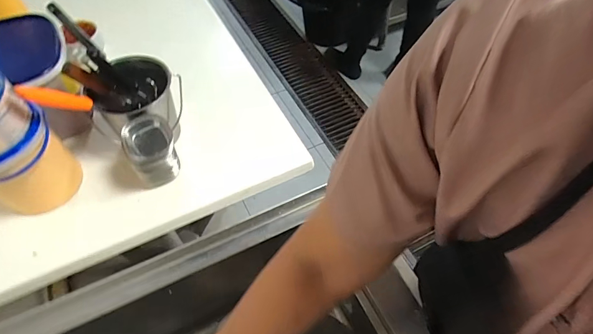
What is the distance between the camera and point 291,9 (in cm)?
256.3

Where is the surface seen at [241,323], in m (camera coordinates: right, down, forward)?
(-0.055, 0.155, 0.373)

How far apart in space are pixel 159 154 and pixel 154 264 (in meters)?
0.190

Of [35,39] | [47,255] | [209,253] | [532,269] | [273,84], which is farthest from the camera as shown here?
[273,84]

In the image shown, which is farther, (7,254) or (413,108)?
(7,254)

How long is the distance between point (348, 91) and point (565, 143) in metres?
1.899

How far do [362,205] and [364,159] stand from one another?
36mm

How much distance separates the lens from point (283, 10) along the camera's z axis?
8.369 ft

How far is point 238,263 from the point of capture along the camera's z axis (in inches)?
25.76

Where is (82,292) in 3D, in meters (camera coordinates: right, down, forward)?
(-0.329, 0.193, 0.577)

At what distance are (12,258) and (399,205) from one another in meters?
0.725

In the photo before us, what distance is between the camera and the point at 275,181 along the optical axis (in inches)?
30.15

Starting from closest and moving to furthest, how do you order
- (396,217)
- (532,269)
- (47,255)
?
(532,269)
(396,217)
(47,255)

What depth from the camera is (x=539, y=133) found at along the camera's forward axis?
0.178 metres

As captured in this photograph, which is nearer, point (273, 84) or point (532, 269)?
point (532, 269)

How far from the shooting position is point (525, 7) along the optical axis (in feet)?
0.621

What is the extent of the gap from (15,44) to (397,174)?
3.328 ft

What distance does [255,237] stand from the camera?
0.637m

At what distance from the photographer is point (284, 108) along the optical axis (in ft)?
6.155

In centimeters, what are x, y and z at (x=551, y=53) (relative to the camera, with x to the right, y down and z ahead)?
(12.5, -5.5, 18.4)

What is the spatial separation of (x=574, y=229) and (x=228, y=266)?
0.540 meters

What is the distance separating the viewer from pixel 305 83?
7.008 feet
